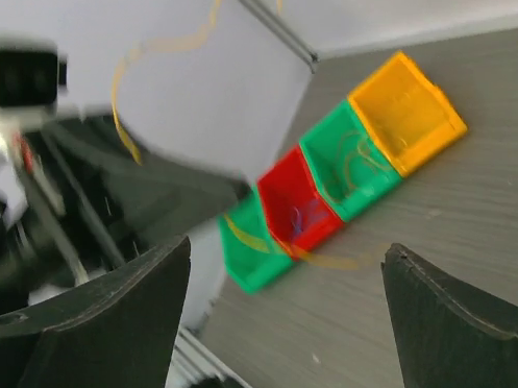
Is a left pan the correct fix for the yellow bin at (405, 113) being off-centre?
no
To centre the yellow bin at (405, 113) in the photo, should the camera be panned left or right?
right
